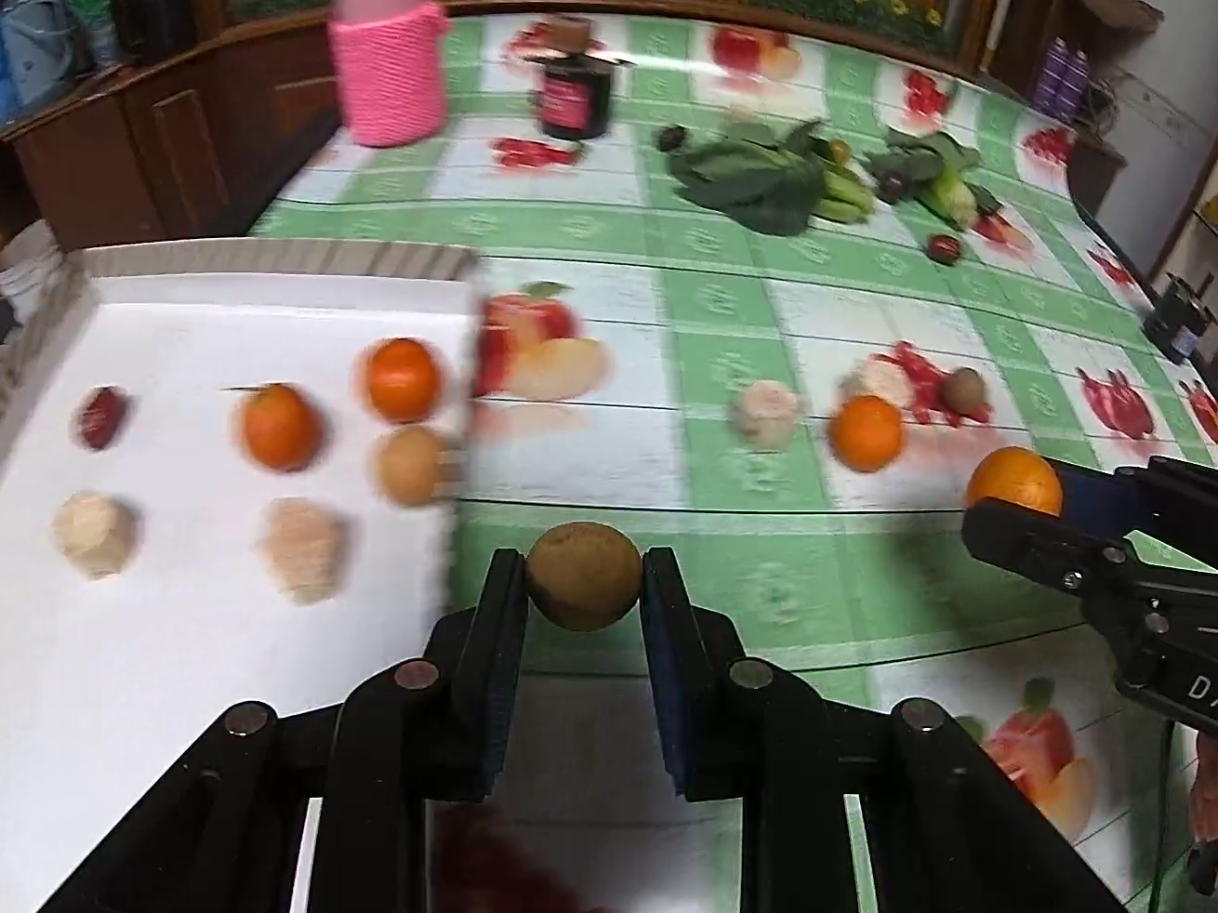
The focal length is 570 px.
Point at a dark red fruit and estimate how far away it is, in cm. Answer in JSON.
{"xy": [102, 417], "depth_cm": 17.2}
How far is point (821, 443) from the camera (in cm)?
21.9
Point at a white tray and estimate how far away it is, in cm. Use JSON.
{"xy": [143, 690], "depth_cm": 12.7}
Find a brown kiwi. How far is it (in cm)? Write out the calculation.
Pixel: (583, 576)
Edges: (527, 577), (641, 577)
Size in the image = 641 − 527 = 114 px
Actual size ≈ 2.3 cm
Depth = focal length × actual size / size in the image = 570 × 2.3 / 114 = 11.5 cm
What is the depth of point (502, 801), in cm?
13.1
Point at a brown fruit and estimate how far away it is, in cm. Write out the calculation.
Pixel: (412, 466)
Edges: (410, 427), (410, 508)
Size in the image = 508 − 427 = 81 px
Actual size ≈ 2.6 cm
Depth = focal length × actual size / size in the image = 570 × 2.6 / 81 = 18.3 cm
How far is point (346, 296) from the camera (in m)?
0.233
